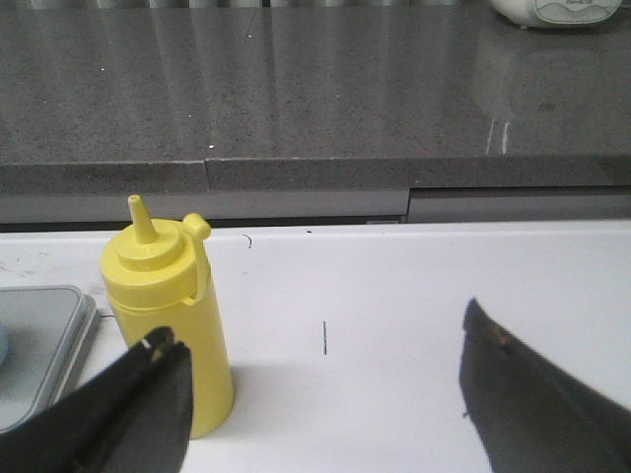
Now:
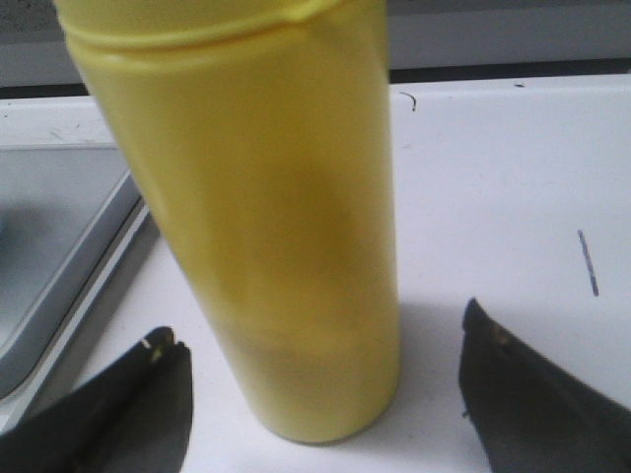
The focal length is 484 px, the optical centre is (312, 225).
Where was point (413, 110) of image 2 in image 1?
[249, 248]
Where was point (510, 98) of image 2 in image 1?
[303, 240]
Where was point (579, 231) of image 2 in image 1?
[324, 321]
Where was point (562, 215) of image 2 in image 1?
[318, 313]
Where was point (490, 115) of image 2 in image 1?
[292, 251]
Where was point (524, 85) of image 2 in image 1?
[311, 231]
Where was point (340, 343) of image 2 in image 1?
[201, 389]
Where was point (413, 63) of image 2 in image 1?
[250, 216]
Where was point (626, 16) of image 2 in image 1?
[358, 197]
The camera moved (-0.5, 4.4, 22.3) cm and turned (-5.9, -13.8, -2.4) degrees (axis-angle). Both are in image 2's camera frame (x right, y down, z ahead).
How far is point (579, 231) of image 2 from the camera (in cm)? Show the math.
Match in image 1: (324, 321)
Lens distortion: small
With the camera's turn undone = (324, 321) rotated by (5.9, 13.8, 2.4) degrees = (439, 275)
Parallax in x = 439 - 579 = -140 px
Pixels from centre = 439 - 312 = 127 px
Depth = (focal length * move right - pixels from centre * move ahead) / parallax = (484 * (-0.5) - 127 * 22.3) / (-140) = (-242 - 2832.1) / (-140) = -3074.1 / (-140) = 22.0 cm
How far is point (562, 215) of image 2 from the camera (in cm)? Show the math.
Match in image 1: (318, 313)
Lens distortion: small
With the camera's turn undone = (318, 313) rotated by (5.9, 13.8, 2.4) degrees = (434, 267)
Parallax in x = 434 - 562 = -128 px
Pixels from centre = 434 - 312 = 122 px
Depth = (focal length * move right - pixels from centre * move ahead) / parallax = (484 * (-0.5) - 122 * 22.3) / (-128) = (-242 - 2720.6) / (-128) = -2962.6 / (-128) = 23.1 cm
